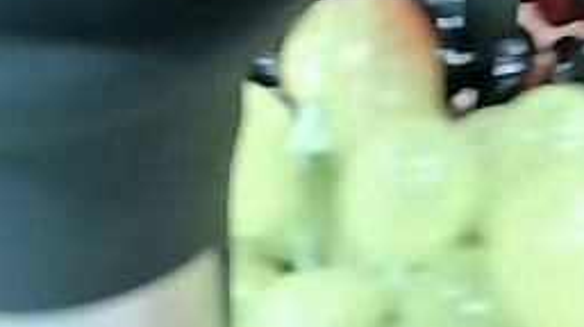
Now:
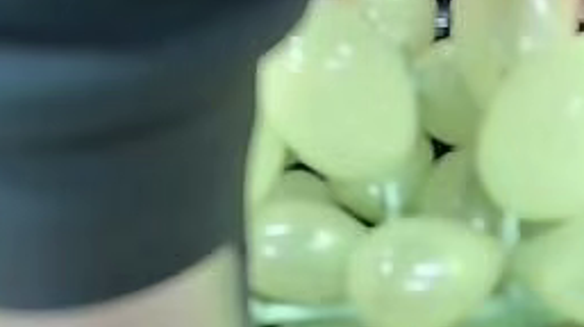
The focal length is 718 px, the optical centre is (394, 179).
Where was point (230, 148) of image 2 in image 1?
on the gripper
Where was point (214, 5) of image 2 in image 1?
on the gripper
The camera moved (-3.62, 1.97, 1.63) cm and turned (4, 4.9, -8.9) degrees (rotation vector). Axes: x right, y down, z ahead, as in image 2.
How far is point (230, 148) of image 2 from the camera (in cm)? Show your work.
Match in image 1: it moves with the camera, so can't triangulate
Depth by eye ≈ 6.1 cm
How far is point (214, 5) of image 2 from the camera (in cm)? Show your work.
Match in image 1: it moves with the camera, so can't triangulate
Depth by eye ≈ 5.3 cm
